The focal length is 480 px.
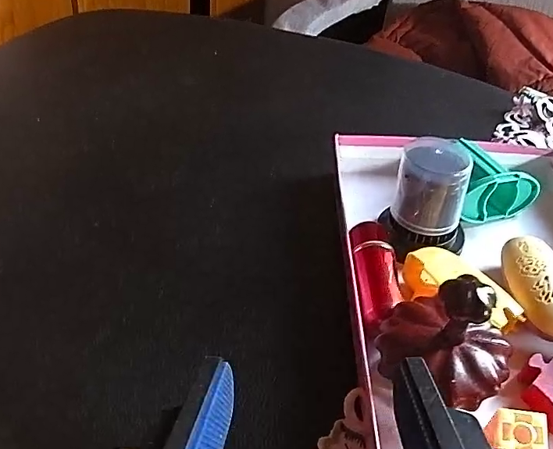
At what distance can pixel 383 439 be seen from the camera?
7.79 inches

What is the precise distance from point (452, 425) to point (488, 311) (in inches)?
4.03

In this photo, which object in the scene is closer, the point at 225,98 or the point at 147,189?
the point at 147,189

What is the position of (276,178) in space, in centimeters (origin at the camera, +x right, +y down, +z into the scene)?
(0.0, -3.4, 35.5)

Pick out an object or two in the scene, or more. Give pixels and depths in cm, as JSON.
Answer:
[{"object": "red cylinder", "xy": [372, 269], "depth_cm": 25.1}, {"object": "black table", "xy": [105, 181], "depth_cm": 35.2}]

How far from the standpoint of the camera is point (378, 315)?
0.23 m

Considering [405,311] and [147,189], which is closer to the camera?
[405,311]

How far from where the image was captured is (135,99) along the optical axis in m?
0.45

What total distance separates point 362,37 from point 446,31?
0.904 ft

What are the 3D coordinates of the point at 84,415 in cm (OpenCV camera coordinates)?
(-9.7, 9.3, 21.2)

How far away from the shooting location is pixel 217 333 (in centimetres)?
25.0

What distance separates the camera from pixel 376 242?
26.3 cm

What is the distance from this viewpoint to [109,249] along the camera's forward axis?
0.30 meters

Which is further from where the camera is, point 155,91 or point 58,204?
point 155,91

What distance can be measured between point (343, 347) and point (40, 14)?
848 mm

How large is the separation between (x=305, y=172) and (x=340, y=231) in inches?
3.34

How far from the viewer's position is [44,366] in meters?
0.23

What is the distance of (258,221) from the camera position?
31.9 centimetres
